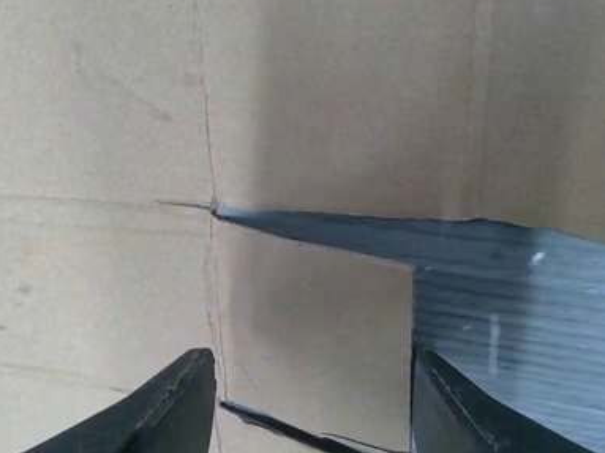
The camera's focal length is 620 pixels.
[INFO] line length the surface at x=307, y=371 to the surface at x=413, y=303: 1.4 inches
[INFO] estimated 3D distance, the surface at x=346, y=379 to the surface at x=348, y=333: 0.5 inches
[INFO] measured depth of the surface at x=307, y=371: 6.4 inches
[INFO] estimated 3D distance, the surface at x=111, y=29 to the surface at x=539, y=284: 4.5 inches
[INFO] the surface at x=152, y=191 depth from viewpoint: 6.3 inches
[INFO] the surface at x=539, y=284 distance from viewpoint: 5.5 inches
